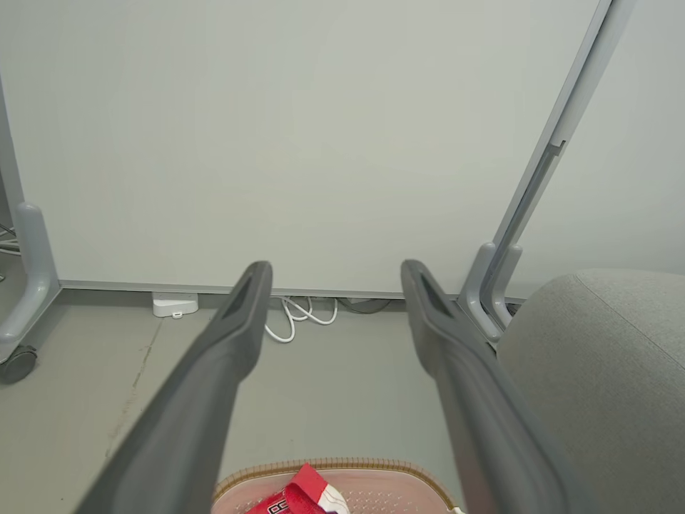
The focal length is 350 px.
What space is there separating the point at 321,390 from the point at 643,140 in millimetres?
902

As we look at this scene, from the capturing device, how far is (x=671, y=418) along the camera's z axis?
0.380 meters

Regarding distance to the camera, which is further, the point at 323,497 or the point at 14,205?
the point at 14,205

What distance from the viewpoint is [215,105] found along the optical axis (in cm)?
57.2

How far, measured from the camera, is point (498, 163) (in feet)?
2.390

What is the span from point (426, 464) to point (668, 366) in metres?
0.386

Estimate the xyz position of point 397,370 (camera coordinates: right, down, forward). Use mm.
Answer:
(121, 247, 762)

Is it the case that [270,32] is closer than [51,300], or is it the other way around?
[270,32]

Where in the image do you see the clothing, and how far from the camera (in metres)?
(297, 496), 0.359 metres

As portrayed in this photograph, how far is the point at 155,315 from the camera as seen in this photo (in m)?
0.763

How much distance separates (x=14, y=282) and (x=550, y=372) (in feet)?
3.614

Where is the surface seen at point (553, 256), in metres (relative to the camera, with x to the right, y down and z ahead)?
(0.562, -0.001, 0.910)

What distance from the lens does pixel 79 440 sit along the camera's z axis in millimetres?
522

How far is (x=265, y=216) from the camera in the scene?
699 millimetres

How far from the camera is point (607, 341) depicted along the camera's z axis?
1.544 ft

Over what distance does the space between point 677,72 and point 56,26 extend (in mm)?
1139

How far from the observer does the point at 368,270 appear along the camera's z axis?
2.690 feet

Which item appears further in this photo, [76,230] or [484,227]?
[484,227]
